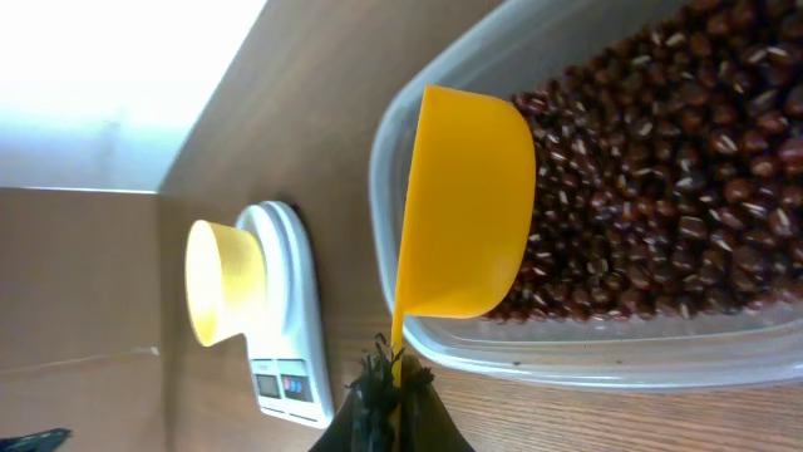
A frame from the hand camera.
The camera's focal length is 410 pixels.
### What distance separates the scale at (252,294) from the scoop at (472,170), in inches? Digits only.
12.4

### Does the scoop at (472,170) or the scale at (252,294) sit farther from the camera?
scale

